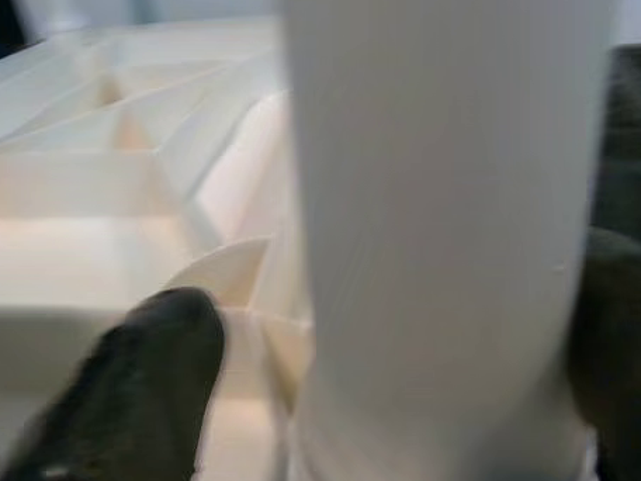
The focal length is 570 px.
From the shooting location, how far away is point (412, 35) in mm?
54

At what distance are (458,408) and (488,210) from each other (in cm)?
3.0

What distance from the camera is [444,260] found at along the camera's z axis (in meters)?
0.065

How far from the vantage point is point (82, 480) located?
0.190ft

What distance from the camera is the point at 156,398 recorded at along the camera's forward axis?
0.070m

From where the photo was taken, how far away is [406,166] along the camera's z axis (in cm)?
6.0

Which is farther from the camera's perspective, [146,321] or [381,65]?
[146,321]

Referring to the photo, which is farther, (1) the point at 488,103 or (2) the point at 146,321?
(2) the point at 146,321

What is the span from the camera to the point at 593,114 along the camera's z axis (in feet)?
0.199

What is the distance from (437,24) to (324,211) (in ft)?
0.083

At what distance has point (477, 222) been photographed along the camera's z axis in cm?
6.2

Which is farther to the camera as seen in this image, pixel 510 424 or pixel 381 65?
pixel 510 424

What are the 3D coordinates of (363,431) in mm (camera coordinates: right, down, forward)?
(6, 28, 83)

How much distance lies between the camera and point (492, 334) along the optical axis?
0.070 m

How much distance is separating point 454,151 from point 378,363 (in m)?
0.032

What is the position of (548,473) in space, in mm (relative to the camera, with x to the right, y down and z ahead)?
(34, 34, 85)

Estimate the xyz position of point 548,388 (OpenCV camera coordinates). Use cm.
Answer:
(3.1, 2.0, 7.8)

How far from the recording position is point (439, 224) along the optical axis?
6.3 centimetres

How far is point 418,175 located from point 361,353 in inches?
1.10

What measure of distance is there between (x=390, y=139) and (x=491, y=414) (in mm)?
42
